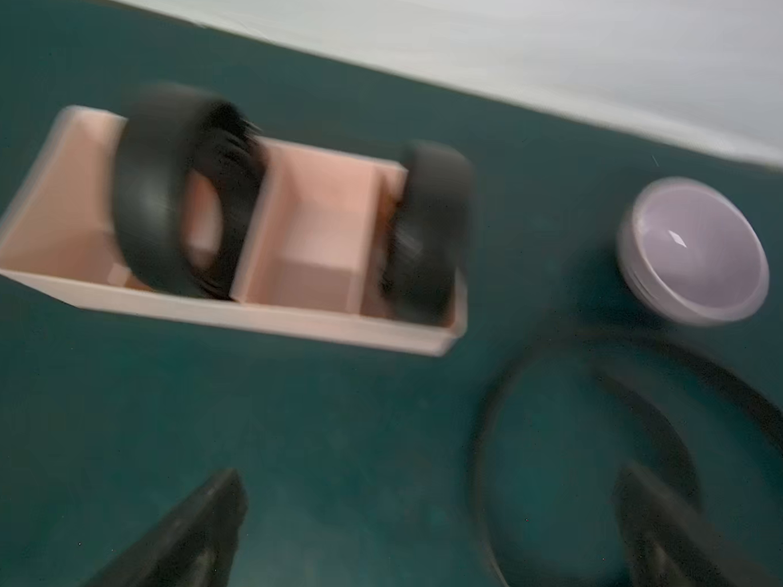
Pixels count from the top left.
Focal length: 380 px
If this photo were mirrored horizontally, on which side of the storage roll would the gripper appear, right or left?
[a] right
[b] left
=> [b] left
Bucketing x into two bins where bin 0 is the left half, which does the storage roll fall in, column 0 or column 1?
[a] column 1
[b] column 0
=> [b] column 0
Of two statements, 'the bowl at [697, 253] is left of the centre' and 'the bowl at [697, 253] is right of the centre', which is true, the second or the first?
[a] the second
[b] the first
=> [a] the second
